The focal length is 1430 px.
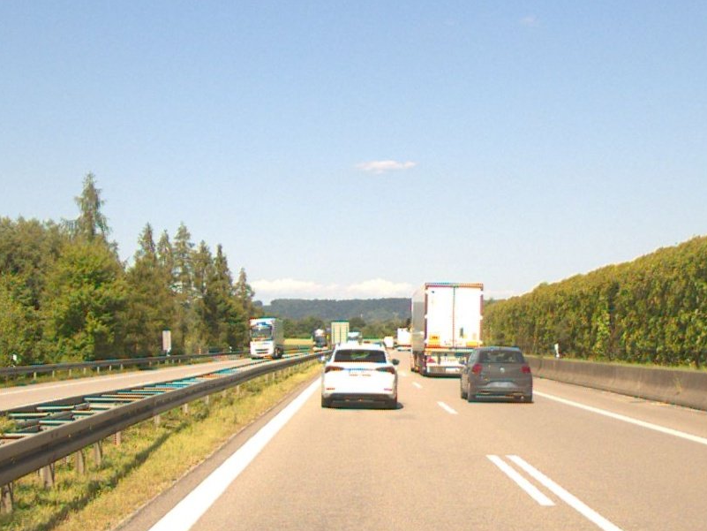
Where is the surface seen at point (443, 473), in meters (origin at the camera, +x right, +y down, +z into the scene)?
(1.04, 2.27, 16.25)

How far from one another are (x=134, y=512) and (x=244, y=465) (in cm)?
459

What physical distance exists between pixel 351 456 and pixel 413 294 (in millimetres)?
58002

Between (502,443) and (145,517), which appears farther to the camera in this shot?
(502,443)

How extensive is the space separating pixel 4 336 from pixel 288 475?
58190 mm

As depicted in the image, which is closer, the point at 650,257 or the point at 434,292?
the point at 650,257

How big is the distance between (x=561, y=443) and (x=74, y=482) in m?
8.80

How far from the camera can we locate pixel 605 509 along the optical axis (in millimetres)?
12824

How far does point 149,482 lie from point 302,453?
4.28m

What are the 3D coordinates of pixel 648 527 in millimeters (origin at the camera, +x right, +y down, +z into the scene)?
(2422, 2049, 11588)

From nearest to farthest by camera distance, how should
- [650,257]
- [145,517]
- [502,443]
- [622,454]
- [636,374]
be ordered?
1. [145,517]
2. [622,454]
3. [502,443]
4. [636,374]
5. [650,257]

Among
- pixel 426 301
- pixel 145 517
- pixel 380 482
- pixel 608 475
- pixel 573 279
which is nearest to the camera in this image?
pixel 145 517

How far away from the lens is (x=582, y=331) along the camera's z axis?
66661 millimetres

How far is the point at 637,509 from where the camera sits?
42.1 ft

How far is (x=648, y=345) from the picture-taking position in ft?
169

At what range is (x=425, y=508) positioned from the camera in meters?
12.8

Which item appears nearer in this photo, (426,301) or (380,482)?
(380,482)

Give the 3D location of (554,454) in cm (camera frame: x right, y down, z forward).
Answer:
(273, 243, 1918)

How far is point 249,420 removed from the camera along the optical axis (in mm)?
25992

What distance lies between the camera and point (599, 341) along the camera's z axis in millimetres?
60444

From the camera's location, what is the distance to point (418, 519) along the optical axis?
1194cm

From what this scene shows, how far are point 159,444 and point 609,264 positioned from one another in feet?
139

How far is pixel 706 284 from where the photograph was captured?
41647mm
